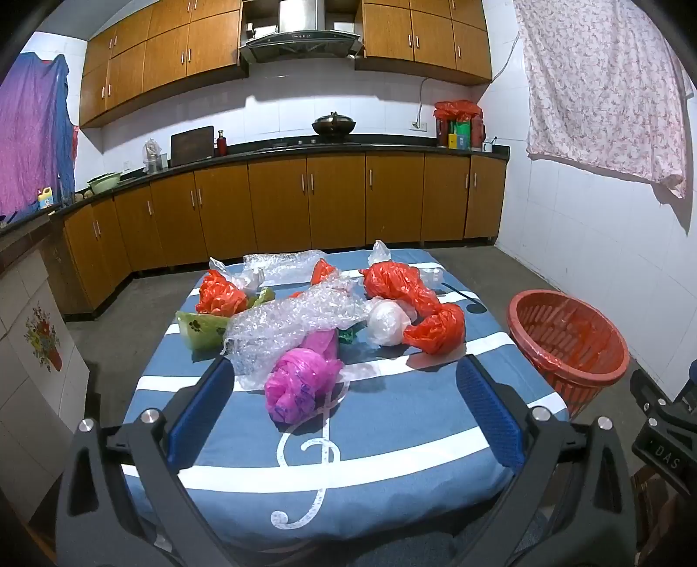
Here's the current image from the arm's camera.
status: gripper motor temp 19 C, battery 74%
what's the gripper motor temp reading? 19 C
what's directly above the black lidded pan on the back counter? the range hood
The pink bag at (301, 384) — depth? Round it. 0.2 m
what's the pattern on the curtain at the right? small floral print
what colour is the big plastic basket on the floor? The basket is orange-red.
